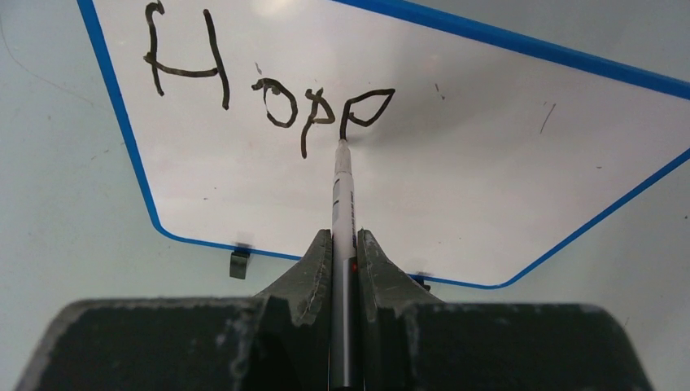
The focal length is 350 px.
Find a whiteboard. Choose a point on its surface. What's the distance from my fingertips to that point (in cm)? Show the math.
Where the fingertips would meet: pixel (346, 237), depth ≈ 14.9 cm
Whiteboard: pixel (526, 132), depth ≈ 17.9 cm
Ahead = object depth - fingertip depth = 17.9 - 14.9 = 3.0 cm
Right of the fingertips ≈ 9.2 cm
Down from the fingertips ≈ -5.0 cm
Distance = sqrt(ahead^2 + right^2 + down^2) = sqrt(3.0^2 + 9.2^2 + (-5.0)^2) = 10.9 cm
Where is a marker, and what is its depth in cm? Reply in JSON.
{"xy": [346, 375], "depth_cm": 8.4}
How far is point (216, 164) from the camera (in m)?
0.21
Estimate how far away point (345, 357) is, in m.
0.09
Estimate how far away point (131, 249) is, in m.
0.29
